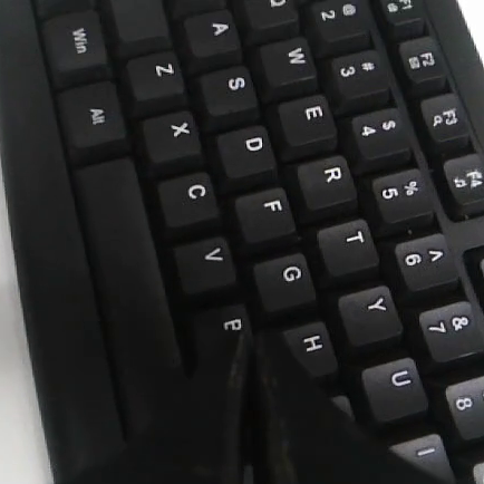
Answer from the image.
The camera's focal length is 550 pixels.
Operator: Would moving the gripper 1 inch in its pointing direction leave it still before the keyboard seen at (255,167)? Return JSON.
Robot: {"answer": true}
